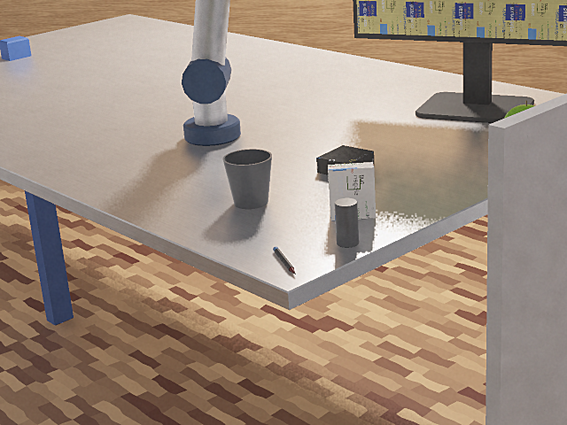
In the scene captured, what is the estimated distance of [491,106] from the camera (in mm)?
2138

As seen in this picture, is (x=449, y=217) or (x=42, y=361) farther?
(x=42, y=361)

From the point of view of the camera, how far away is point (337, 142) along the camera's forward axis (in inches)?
79.60

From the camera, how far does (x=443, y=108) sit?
214.9cm

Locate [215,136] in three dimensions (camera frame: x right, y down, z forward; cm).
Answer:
(-13.4, -15.0, 204.2)

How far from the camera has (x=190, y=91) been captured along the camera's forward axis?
201.9cm

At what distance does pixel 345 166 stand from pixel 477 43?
0.626m

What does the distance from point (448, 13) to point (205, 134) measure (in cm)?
55.5

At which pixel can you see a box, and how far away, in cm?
(353, 186), 163.1 cm

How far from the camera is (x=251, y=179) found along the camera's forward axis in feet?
5.564

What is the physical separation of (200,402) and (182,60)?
2.976 feet

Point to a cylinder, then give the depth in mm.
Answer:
(346,222), 1538 mm

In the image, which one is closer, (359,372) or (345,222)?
(345,222)

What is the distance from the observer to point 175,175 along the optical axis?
1903 mm

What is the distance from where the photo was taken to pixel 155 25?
10.475 feet

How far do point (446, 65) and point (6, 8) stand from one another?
1.940 m

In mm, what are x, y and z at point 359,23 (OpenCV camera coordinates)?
(161, -403, 2196)

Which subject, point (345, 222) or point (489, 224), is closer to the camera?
point (489, 224)

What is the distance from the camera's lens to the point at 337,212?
1.540 m
